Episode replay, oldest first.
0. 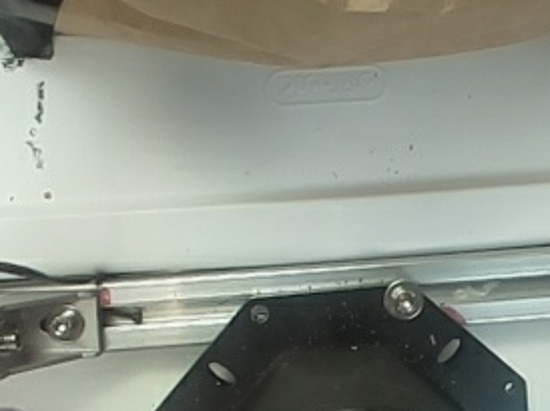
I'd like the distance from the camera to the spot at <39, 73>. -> 30.0 cm
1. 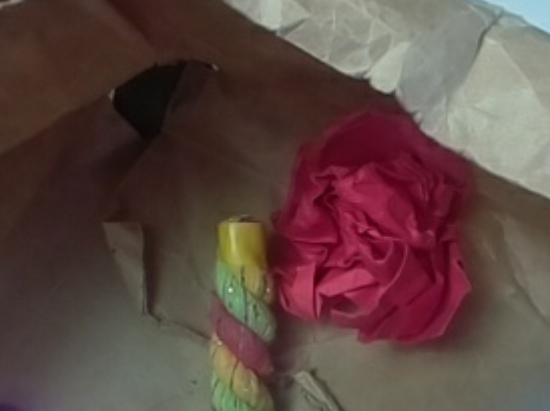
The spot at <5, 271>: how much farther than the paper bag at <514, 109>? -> 9.9 cm
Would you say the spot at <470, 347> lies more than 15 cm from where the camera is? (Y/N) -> Y
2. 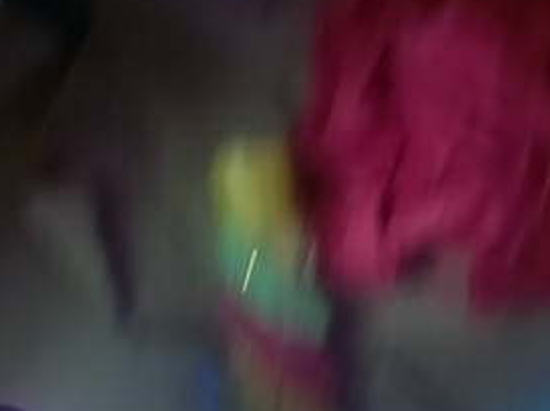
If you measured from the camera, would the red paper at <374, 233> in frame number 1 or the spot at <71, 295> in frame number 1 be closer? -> the red paper at <374, 233> in frame number 1
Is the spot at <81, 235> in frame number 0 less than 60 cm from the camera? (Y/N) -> Y
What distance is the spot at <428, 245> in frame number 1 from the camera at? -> 17.5 cm
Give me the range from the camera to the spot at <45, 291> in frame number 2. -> 13.6 cm
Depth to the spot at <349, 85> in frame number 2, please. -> 10.9 cm
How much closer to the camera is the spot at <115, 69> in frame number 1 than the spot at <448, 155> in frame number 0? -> 14.3 cm
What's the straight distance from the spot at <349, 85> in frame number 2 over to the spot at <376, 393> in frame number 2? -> 5.9 cm
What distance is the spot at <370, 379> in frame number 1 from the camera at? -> 19.6 cm
